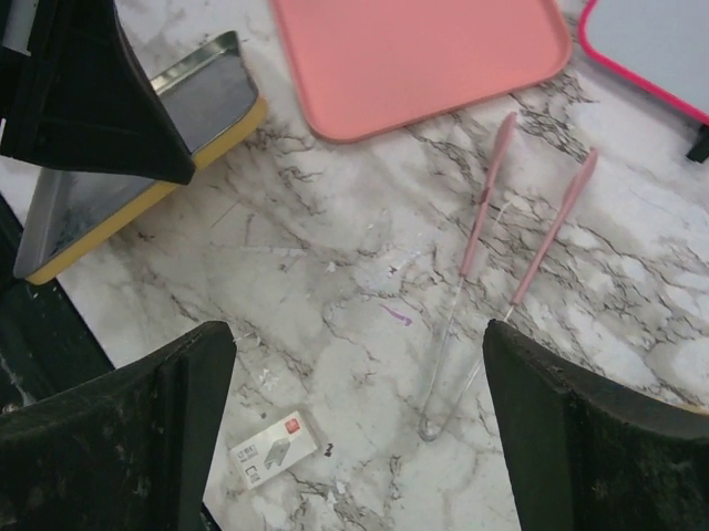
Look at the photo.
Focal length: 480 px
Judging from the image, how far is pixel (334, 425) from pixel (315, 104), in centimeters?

Around 25.2cm.

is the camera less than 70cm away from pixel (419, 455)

Yes.

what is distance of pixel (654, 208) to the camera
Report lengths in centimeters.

Around 34.7cm.

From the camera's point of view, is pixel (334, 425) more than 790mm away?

No.

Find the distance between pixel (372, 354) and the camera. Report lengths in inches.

Around 13.7in.

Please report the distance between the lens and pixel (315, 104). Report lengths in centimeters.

Around 39.5cm.

